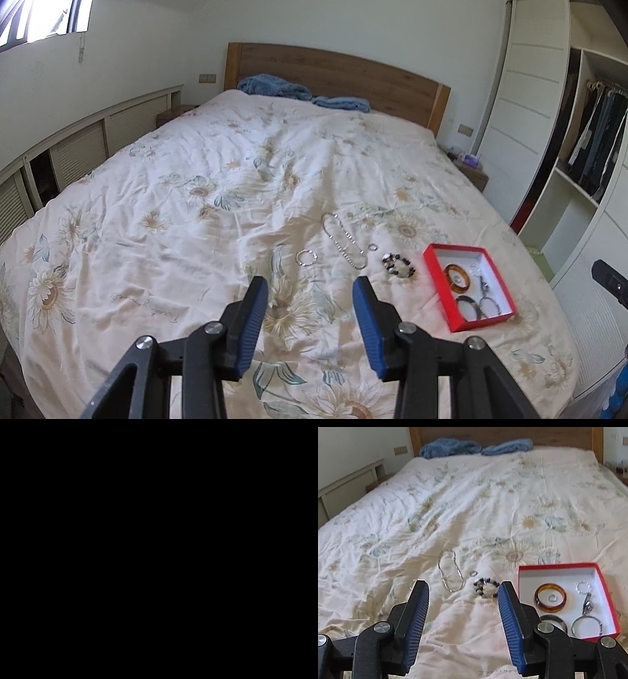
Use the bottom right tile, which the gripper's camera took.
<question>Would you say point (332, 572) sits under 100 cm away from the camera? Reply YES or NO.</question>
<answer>YES</answer>
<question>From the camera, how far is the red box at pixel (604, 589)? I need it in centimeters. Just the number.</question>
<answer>42.3</answer>
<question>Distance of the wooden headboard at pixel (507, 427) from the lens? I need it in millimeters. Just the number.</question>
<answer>1651</answer>
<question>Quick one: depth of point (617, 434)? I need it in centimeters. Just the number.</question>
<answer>146.1</answer>
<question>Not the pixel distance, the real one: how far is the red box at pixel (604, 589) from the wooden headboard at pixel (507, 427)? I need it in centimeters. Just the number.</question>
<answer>170.4</answer>
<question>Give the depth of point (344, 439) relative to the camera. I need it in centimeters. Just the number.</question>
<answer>154.8</answer>
